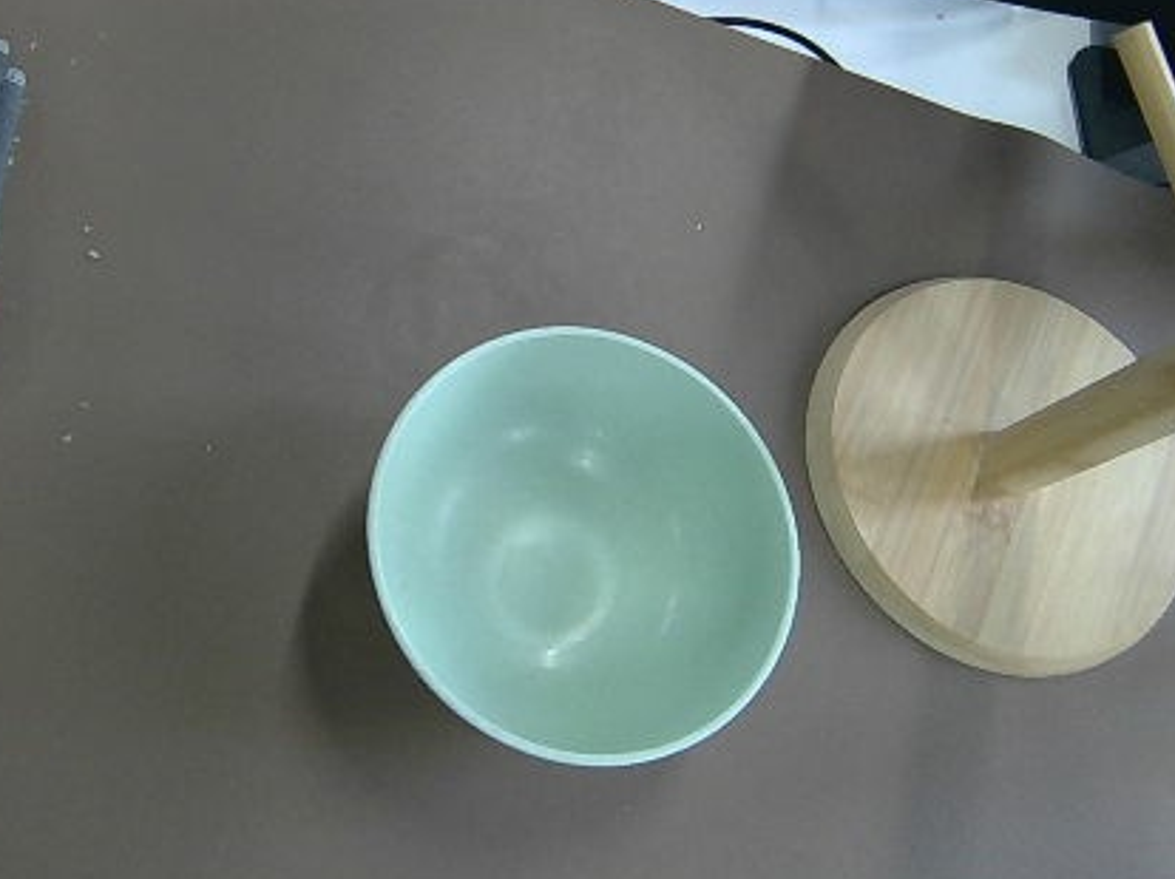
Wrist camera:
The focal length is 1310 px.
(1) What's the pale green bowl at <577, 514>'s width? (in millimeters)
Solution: Approximately 132 millimeters
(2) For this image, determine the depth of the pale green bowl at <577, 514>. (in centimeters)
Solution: Approximately 44.4 centimeters
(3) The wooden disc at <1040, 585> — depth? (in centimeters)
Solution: Approximately 46.5 centimeters
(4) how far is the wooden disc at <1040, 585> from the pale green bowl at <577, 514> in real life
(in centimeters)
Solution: Approximately 17.0 centimeters
